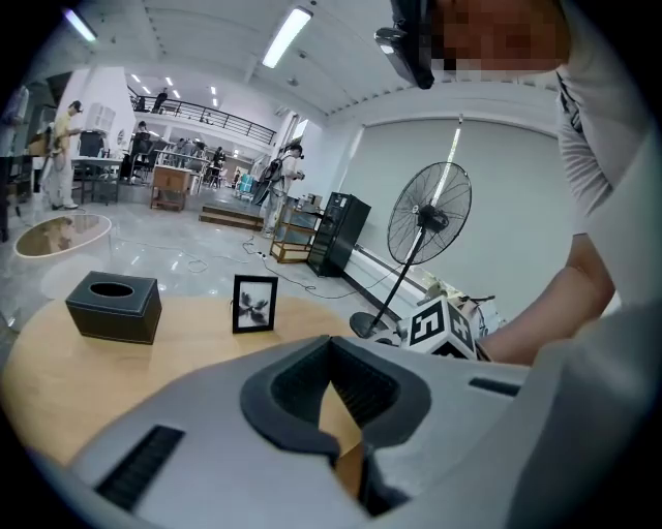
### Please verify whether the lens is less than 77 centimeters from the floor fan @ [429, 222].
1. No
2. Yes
1

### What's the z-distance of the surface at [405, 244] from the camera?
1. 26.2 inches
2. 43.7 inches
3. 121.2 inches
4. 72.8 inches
2

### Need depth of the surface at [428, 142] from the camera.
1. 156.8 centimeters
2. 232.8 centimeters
1

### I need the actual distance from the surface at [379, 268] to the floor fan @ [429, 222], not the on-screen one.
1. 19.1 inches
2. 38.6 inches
2

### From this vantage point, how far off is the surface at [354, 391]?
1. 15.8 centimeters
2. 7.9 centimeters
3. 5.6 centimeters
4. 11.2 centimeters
2

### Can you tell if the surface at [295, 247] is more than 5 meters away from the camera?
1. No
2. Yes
1

